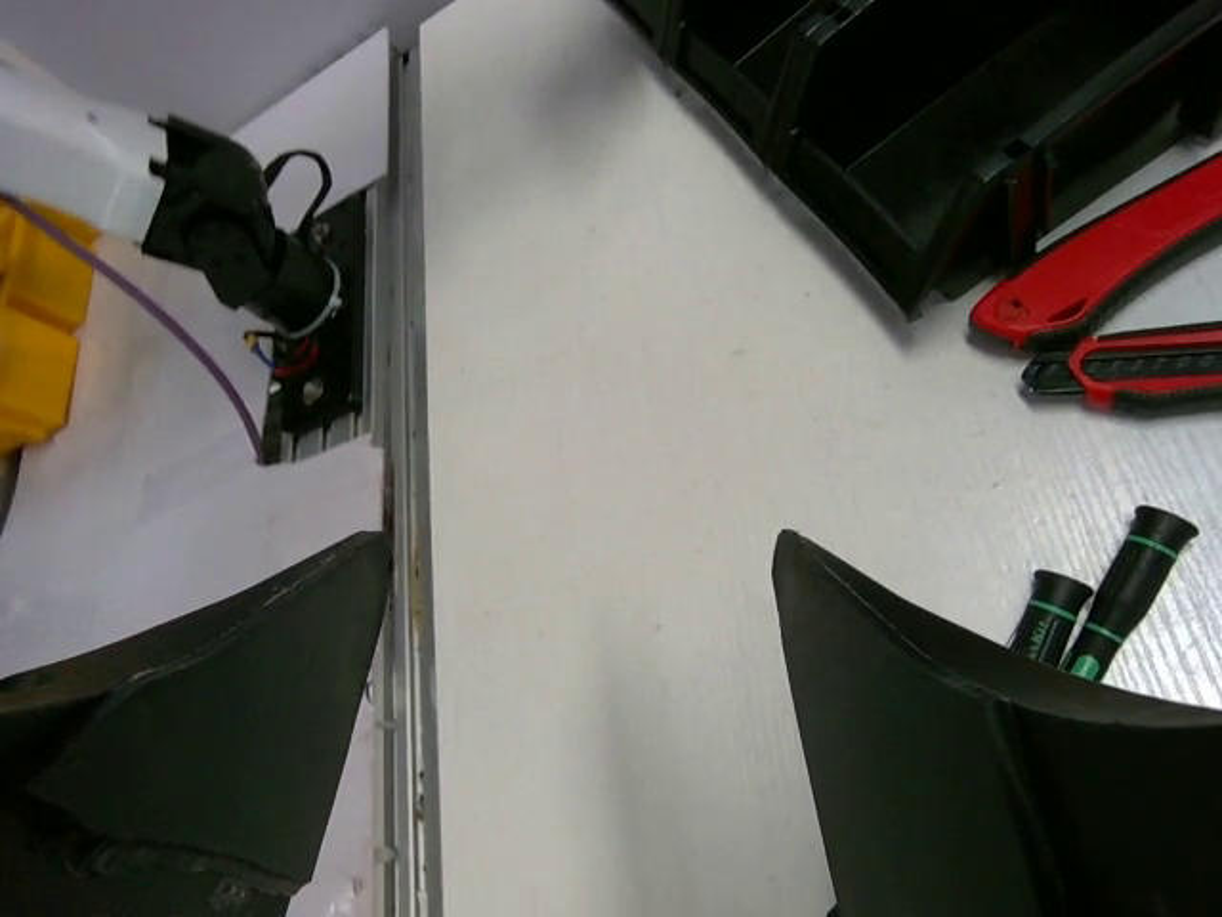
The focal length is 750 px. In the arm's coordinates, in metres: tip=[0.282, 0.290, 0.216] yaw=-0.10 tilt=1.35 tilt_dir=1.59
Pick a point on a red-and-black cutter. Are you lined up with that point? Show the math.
Red-and-black cutter: pixel (1041, 310)
Where the gripper would land if it went straight down: (814, 690)
Offset right in the picture ≈ 0.113 m
Offset up in the picture ≈ 0.138 m
Picture right, in the arm's axes = (cos(yaw), sin(yaw)) = (cos(-0.10), sin(-0.10)) = (0.995, -0.100)
Picture up, in the arm's axes = (-sin(yaw), cos(yaw)) = (0.100, 0.995)
Move = offset right · picture right + offset up · picture up = 0.113 · (0.995, -0.100) + 0.138 · (0.100, 0.995) = (0.126, 0.126) m
New position = tip + move = (0.282, 0.290) + (0.126, 0.126) = (0.408, 0.416) m
Length of the move = √(0.126² + 0.126²) = 0.178 m
Lined up (within 0.02 m)? 0.178 ≥ 0.02, so no
